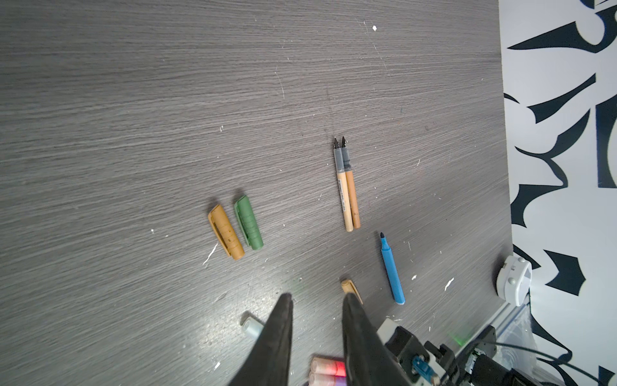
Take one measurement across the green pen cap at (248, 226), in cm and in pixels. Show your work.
Actual size ≈ 5.6 cm
Edge pixels: (239, 199), (256, 249)
Apparent size = sqrt((256 - 239)^2 + (249 - 199)^2) = 53 px
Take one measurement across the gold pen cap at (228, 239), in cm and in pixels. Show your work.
Actual size ≈ 5.7 cm
Edge pixels: (213, 209), (238, 259)
Apparent size = sqrt((238 - 213)^2 + (259 - 209)^2) = 56 px
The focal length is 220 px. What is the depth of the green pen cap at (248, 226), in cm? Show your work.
Depth = focal length * actual size / apparent size = 220 * 5.6 / 53 = 23.2 cm
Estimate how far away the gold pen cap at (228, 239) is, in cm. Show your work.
Depth = focal length * actual size / apparent size = 220 * 5.7 / 56 = 22.4 cm
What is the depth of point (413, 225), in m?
0.38
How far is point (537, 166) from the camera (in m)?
0.54
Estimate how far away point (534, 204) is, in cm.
56.4
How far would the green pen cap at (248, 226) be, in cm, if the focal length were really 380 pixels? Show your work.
Depth = focal length * actual size / apparent size = 380 * 5.6 / 53 = 40.2 cm
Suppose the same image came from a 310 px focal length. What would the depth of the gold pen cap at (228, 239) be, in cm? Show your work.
Depth = focal length * actual size / apparent size = 310 * 5.7 / 56 = 31.6 cm
